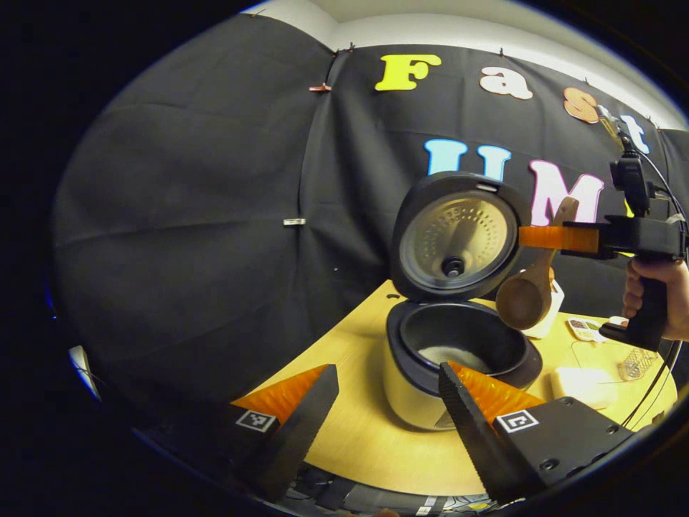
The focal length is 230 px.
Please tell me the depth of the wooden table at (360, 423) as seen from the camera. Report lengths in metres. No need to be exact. around 0.28 m
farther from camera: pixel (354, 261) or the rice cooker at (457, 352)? pixel (354, 261)
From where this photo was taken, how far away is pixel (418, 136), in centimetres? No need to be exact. around 76 cm
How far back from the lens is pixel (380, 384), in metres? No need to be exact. around 0.37 m
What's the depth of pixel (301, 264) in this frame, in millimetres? around 1022 mm
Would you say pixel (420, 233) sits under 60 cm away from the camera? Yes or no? yes
